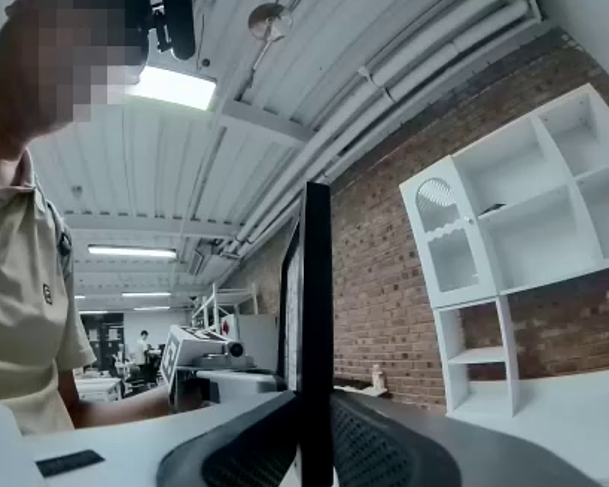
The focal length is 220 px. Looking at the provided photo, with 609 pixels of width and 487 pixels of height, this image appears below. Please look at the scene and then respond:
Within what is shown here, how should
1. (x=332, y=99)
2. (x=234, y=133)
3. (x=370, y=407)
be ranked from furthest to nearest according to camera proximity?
(x=234, y=133), (x=332, y=99), (x=370, y=407)

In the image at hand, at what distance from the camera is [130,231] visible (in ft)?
8.751

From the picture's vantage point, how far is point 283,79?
4.820ft

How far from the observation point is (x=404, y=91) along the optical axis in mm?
1199

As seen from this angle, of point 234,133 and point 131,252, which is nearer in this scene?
point 234,133

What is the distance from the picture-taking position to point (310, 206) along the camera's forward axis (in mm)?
120

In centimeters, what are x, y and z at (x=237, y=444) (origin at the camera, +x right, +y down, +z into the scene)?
(-2.3, 6.5, 5.4)

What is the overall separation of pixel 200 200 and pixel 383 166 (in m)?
2.219

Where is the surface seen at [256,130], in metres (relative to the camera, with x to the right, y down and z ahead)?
(-0.360, -0.867, 1.645)

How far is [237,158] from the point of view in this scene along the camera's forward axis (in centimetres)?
221.6

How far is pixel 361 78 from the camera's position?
1.474 m

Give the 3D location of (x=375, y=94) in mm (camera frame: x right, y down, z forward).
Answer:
(459, -1005, 1354)

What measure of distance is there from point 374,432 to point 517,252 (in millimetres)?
1201

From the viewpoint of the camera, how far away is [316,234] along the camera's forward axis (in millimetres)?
116

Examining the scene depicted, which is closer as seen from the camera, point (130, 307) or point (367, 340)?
point (367, 340)

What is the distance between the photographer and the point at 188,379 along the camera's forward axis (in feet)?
0.630

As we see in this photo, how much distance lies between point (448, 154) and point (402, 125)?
458 mm

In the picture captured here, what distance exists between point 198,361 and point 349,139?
1.696m

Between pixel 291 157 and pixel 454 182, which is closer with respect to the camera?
pixel 454 182

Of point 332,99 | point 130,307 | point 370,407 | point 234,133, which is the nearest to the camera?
point 370,407

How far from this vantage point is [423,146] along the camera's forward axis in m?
1.345

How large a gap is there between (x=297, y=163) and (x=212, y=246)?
247.7 centimetres

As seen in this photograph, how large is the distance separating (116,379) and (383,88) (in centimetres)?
480.2
